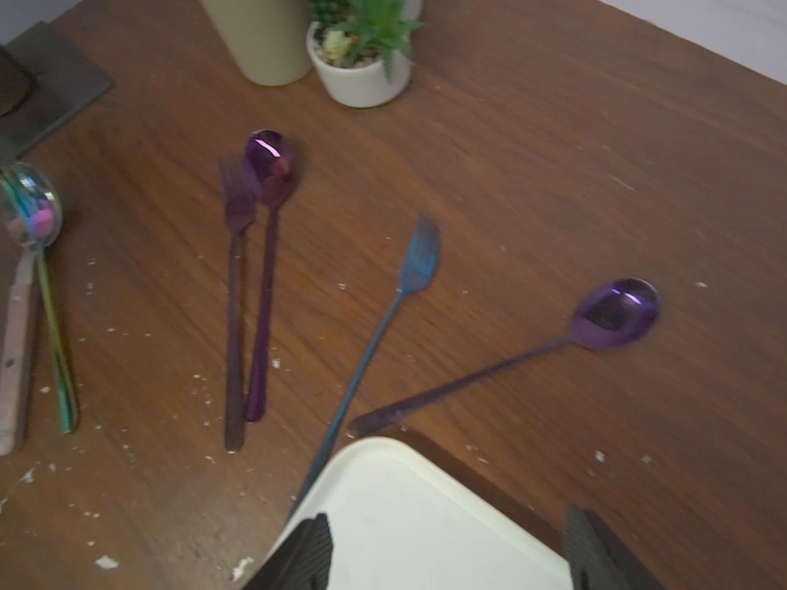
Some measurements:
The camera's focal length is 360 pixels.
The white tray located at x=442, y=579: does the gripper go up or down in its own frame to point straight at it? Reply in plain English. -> The gripper should go down.
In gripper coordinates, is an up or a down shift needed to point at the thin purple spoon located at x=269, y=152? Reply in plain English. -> You'd move up.
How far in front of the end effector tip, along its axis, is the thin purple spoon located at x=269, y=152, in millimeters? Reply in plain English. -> I'd say 247 millimeters.
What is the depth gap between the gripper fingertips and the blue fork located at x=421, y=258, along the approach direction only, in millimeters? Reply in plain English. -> 193 millimeters along the approach axis.
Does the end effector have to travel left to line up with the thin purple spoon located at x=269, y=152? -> yes
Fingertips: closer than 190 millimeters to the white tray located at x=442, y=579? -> yes
